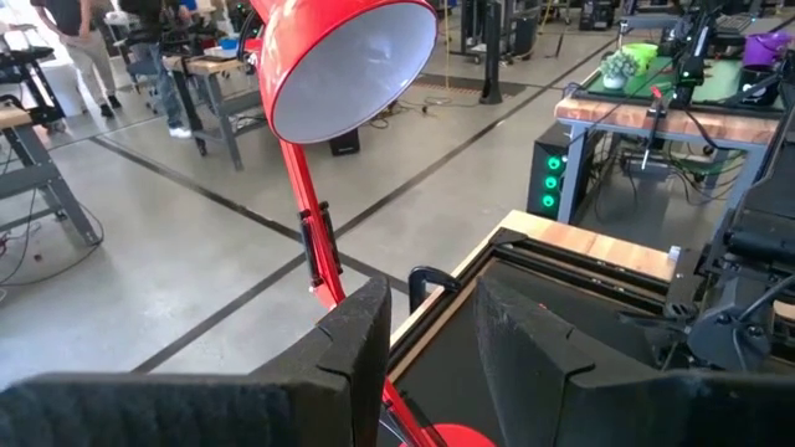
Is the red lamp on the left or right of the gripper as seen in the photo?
Left.
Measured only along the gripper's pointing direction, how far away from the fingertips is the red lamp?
18.0 centimetres.
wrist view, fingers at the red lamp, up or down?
Up.
